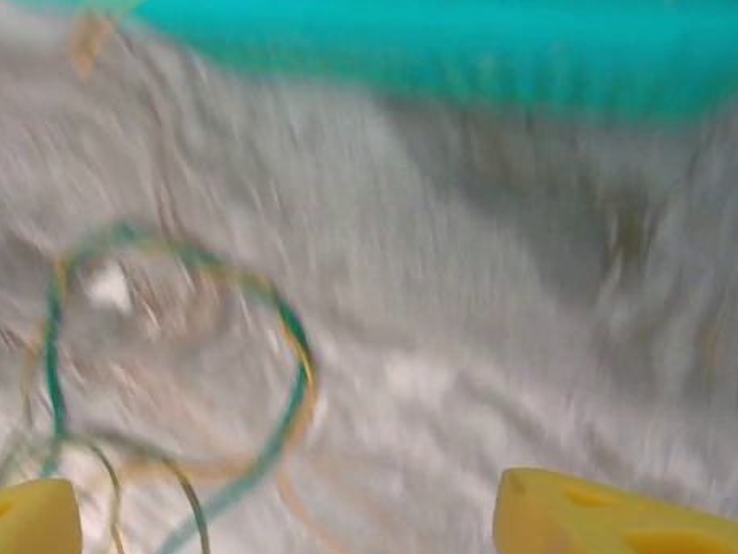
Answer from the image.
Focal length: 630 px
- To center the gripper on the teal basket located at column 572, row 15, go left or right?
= right
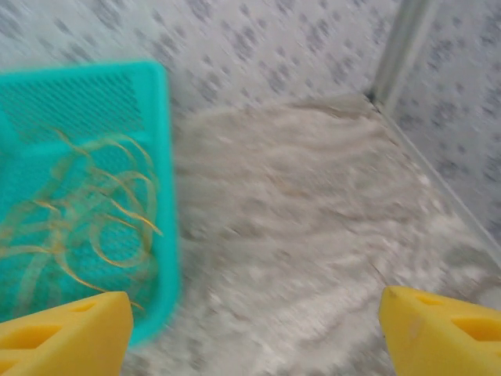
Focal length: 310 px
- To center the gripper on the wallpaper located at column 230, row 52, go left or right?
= left
